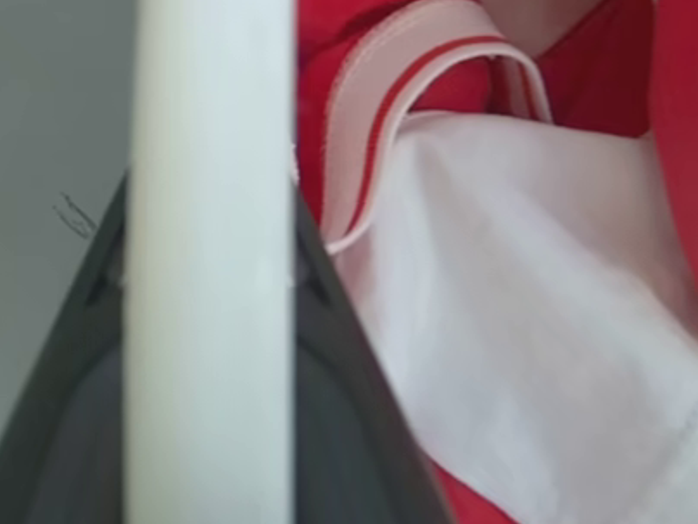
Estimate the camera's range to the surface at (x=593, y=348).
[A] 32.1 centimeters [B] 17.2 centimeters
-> [B] 17.2 centimeters
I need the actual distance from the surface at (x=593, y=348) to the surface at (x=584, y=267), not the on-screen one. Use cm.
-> 1.5 centimeters.
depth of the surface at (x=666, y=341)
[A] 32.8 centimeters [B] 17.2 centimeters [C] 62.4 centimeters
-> [B] 17.2 centimeters
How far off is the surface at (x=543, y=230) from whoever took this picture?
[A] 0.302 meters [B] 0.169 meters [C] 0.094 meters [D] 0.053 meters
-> [B] 0.169 meters
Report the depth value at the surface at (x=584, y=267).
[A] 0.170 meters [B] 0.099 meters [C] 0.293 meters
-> [A] 0.170 meters
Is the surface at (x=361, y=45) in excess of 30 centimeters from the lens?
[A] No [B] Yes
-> [A] No
